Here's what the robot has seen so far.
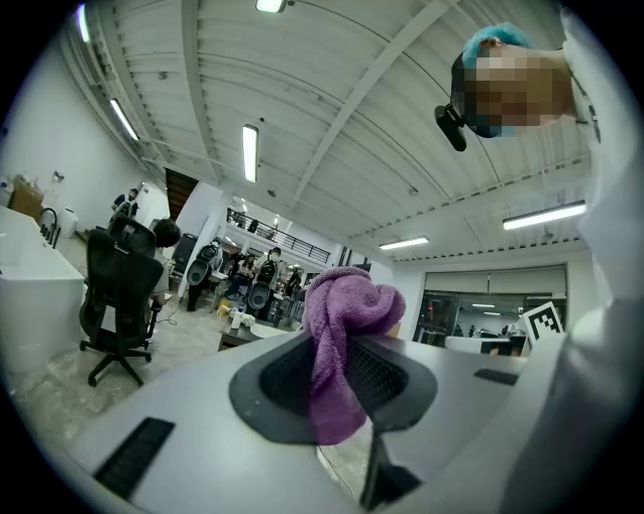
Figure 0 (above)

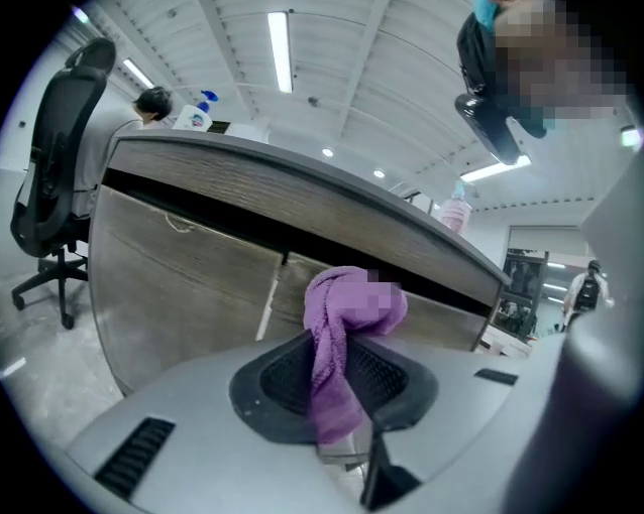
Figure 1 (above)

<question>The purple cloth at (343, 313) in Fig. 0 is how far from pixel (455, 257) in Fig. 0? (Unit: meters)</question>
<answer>4.43</answer>
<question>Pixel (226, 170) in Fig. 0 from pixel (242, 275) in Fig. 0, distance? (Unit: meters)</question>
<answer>2.46</answer>
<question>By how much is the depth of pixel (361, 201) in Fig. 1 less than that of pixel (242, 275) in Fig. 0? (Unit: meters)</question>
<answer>3.37</answer>
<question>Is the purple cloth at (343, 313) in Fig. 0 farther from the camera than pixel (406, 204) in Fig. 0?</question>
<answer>No.</answer>
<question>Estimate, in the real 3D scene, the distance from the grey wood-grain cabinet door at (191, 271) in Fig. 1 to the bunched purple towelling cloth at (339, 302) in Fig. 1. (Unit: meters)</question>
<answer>0.16</answer>
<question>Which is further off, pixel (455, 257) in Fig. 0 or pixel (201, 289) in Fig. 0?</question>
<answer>pixel (455, 257) in Fig. 0</answer>
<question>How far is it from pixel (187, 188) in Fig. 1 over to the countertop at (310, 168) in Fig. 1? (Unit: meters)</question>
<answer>0.13</answer>
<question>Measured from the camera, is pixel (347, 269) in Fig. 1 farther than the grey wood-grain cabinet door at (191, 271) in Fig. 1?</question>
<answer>No.</answer>
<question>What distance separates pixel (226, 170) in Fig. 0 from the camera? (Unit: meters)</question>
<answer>2.75</answer>
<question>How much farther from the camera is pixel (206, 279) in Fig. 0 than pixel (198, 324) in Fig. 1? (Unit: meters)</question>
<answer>2.28</answer>
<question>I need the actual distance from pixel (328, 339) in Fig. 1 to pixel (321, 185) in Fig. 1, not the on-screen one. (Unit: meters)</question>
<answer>0.13</answer>
